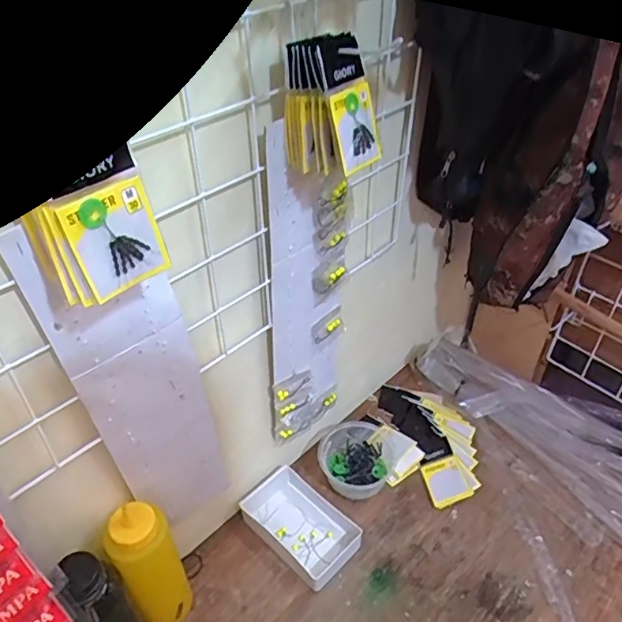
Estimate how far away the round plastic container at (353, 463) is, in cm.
75.7
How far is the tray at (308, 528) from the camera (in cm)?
70.9
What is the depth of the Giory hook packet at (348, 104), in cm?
42.7
